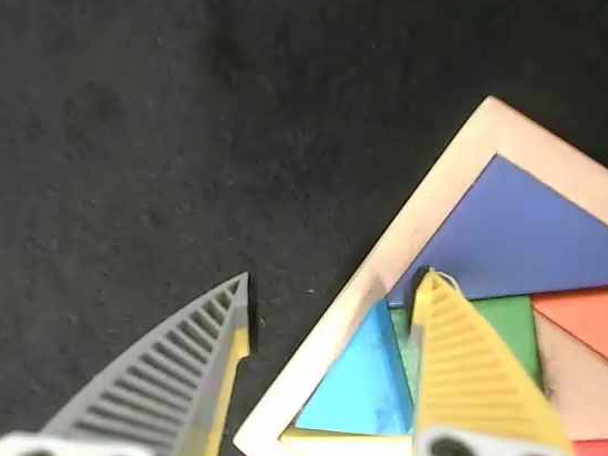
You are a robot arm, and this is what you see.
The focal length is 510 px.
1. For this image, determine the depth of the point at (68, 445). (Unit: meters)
It's 0.073 m away.
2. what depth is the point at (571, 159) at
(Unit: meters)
That's 0.121 m.
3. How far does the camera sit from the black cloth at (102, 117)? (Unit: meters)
The camera is 0.149 m from the black cloth at (102, 117).
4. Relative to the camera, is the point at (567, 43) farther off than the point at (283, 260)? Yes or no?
No
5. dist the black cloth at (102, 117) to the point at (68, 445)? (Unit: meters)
Roughly 0.103 m in a straight line.
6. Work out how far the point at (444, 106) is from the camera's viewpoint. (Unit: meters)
Looks like 0.128 m.
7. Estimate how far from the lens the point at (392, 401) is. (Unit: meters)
About 0.142 m.
